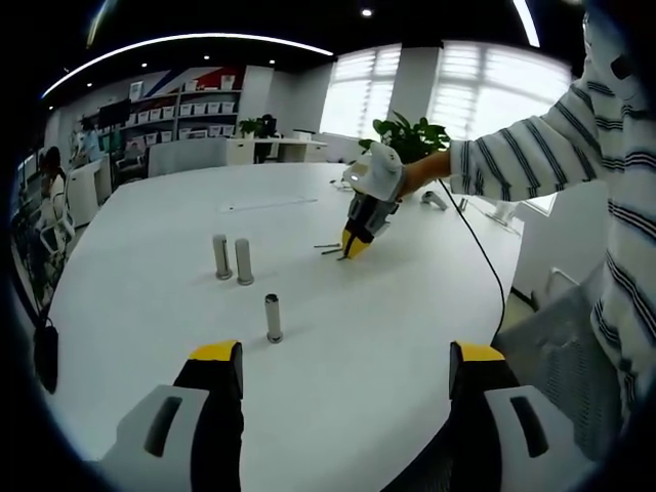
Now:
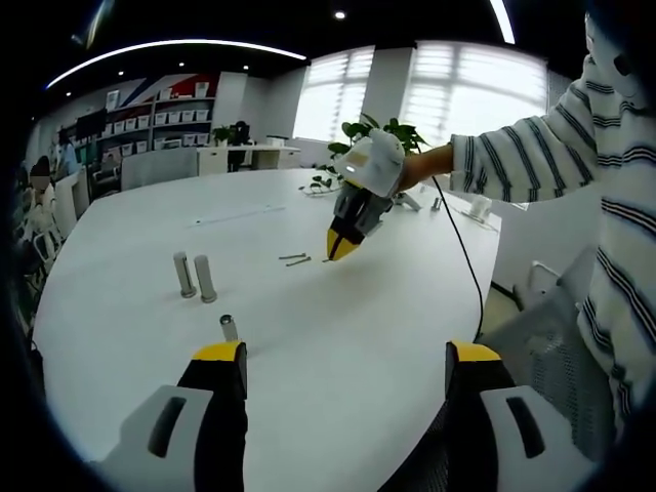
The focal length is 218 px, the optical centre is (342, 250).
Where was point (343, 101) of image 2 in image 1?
[371, 98]
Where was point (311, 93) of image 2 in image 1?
[338, 89]
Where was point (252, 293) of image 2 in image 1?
[288, 278]
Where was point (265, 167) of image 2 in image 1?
[292, 160]
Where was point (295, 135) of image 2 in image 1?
[322, 130]
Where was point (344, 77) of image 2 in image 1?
[372, 74]
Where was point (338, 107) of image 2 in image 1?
[366, 103]
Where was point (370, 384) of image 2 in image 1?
[399, 369]
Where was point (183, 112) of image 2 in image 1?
[209, 104]
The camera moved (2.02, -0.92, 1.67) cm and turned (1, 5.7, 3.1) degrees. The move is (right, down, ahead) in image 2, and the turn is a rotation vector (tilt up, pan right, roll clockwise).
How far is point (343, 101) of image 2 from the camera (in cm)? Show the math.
In image 1: (371, 98)
Lens distortion: too large to triangulate
Estimated depth ≈ 287.3 cm
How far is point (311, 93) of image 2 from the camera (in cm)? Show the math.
In image 1: (338, 89)
Lens distortion: too large to triangulate
Estimated depth ≈ 330.4 cm
